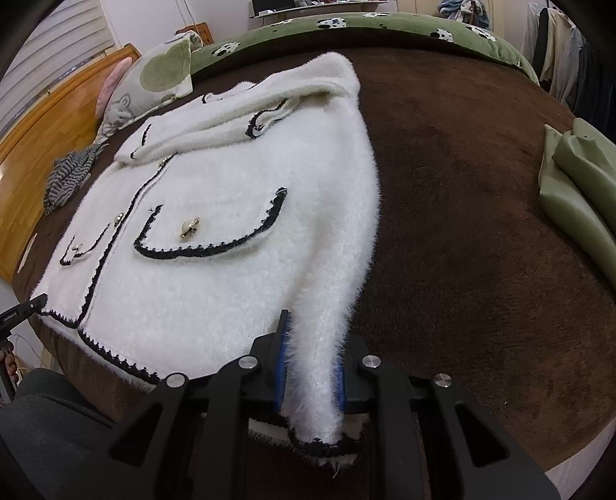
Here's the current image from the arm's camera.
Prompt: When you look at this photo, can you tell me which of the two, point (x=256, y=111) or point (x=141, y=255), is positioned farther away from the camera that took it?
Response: Point (x=256, y=111)

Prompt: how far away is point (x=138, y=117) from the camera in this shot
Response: Approximately 65.2cm

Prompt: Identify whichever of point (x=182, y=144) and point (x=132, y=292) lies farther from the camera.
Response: Point (x=182, y=144)

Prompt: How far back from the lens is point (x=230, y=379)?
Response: Approximately 6.7cm

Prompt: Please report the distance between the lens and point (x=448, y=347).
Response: Approximately 10.5cm

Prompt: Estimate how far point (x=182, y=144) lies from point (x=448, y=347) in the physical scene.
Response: Approximately 36.6cm

